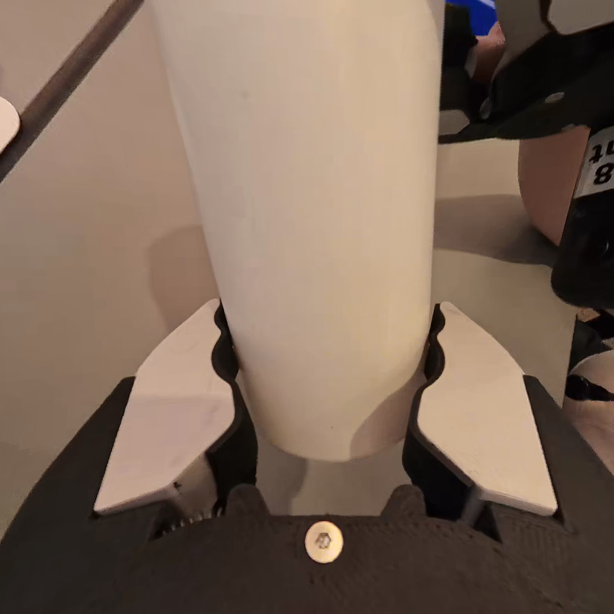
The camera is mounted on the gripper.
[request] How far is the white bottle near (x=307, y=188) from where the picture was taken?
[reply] Roughly 0.077 m.
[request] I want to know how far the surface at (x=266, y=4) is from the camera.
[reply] Roughly 0.064 m.
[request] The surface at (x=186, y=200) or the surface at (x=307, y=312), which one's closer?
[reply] The surface at (x=307, y=312).
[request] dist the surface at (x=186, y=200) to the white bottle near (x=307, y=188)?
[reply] Roughly 0.280 m.
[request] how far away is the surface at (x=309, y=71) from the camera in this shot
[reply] Roughly 0.068 m.
